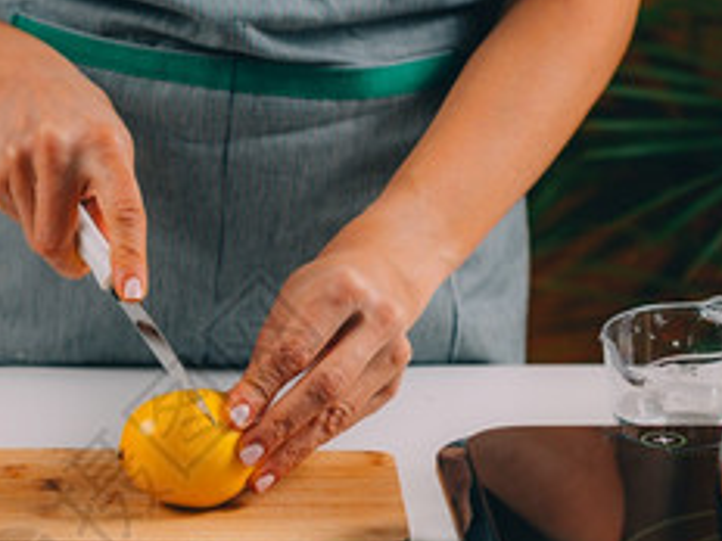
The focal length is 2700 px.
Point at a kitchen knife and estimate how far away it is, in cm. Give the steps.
Position in the image: (135, 309)
Edge pixels: (79, 206), (213, 424)
Span in pixels = sqrt((213 - 79)^2 + (424 - 206)^2) = 256 px
Real span: about 15.8 cm
Distance from the camera = focal length * real span / span in pixels = 2700 * 15.8 / 256 = 166.6 cm
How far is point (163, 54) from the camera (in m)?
1.88
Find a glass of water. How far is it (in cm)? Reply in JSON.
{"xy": [673, 362], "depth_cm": 165.8}
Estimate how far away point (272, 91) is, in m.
1.89
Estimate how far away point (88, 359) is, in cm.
191.1
